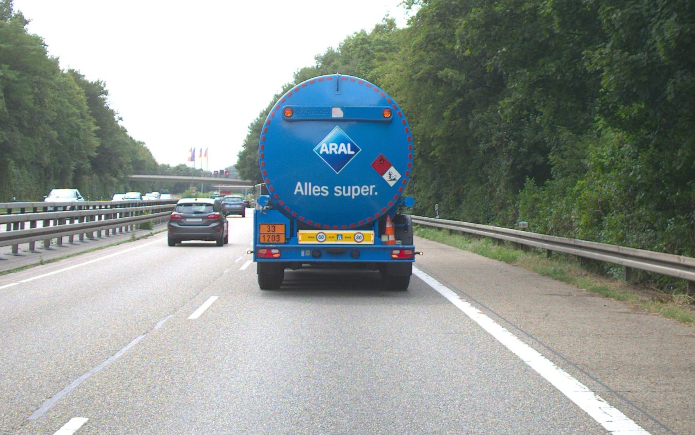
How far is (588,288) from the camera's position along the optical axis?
2411cm

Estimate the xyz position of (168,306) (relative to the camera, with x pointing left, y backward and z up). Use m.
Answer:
(2.46, -19.25, -1.22)

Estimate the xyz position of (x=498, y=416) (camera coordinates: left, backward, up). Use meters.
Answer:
(-1.06, -9.80, -1.39)

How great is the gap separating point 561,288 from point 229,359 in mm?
11939

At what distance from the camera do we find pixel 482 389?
11.2 m

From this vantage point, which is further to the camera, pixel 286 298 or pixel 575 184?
pixel 575 184

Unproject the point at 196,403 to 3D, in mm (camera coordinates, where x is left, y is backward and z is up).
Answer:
(1124, -10400, -1367)

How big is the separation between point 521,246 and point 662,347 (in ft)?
71.4

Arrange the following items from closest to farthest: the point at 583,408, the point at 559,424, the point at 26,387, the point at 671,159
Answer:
the point at 559,424 → the point at 583,408 → the point at 26,387 → the point at 671,159

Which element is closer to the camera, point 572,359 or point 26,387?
point 26,387

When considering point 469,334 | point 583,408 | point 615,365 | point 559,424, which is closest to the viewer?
point 559,424

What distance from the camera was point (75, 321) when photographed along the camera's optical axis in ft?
55.4

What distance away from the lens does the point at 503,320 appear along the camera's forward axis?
1758cm

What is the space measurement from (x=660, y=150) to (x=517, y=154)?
21.0 meters

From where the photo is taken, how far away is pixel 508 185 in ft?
200

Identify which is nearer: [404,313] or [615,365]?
[615,365]

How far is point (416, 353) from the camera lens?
44.9 ft

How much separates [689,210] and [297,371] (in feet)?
62.2

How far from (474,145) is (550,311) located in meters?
47.1

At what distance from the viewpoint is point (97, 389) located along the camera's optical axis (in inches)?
433

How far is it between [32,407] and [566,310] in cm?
1045

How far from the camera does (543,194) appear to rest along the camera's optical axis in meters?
49.1

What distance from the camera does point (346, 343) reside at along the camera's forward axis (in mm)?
14557
